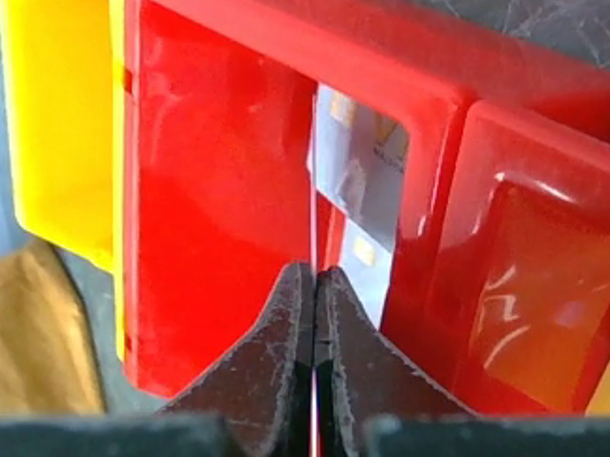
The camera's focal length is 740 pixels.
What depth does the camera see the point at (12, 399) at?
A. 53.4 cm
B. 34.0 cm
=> A
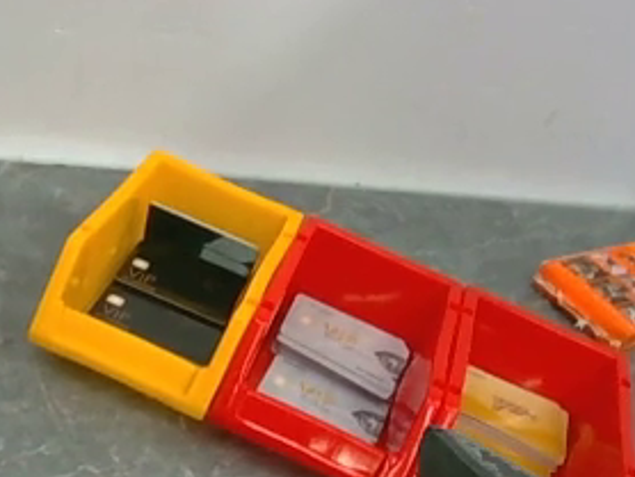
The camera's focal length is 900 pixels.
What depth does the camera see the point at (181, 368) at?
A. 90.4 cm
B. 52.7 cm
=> B
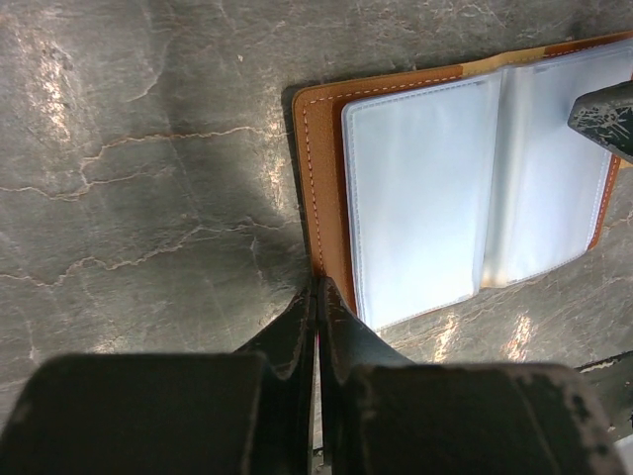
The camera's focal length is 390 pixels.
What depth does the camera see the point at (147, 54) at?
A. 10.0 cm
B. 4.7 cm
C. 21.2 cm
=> A
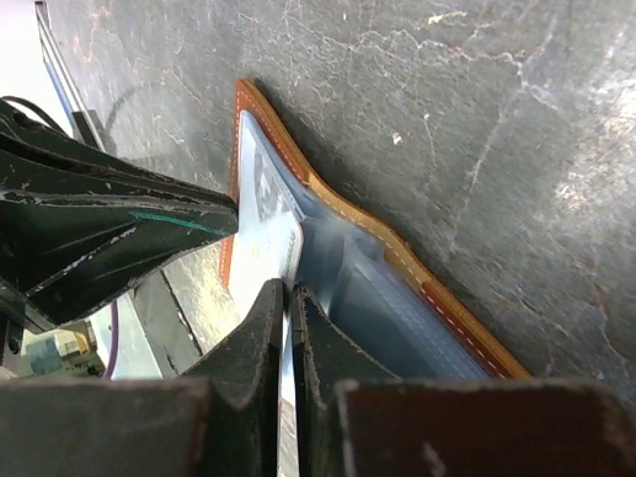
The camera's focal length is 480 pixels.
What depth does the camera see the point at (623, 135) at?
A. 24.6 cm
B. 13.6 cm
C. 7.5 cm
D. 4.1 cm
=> C
